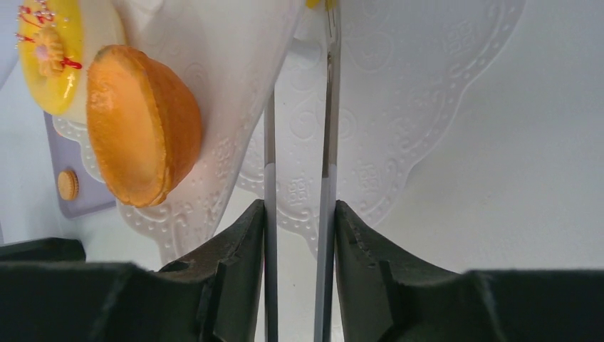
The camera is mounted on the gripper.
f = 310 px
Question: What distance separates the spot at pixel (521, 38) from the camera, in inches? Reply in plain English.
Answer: Depth: 6.7 inches.

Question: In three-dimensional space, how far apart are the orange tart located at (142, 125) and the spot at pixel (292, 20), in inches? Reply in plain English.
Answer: Somewhere around 2.6 inches.

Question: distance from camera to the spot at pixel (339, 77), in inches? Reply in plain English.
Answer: I'd estimate 9.0 inches.

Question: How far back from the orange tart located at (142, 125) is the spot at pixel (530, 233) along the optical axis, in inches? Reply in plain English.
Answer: Looks like 2.5 inches.

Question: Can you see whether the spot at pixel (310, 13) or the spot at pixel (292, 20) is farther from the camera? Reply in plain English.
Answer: Farther: the spot at pixel (310, 13)

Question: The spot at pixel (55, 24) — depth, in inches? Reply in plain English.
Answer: Close to 5.2 inches.

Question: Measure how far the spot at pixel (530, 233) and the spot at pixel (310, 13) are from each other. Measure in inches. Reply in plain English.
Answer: Estimated: 8.2 inches.

